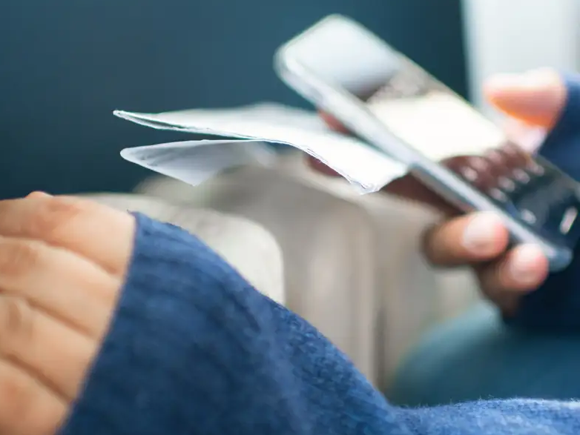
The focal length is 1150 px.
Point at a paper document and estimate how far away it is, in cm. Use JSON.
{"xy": [257, 133], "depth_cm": 48.6}
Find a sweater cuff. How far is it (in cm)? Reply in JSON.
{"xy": [150, 394], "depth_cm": 38.0}
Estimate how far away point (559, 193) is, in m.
0.64
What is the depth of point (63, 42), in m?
0.64
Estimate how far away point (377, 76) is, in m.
0.65
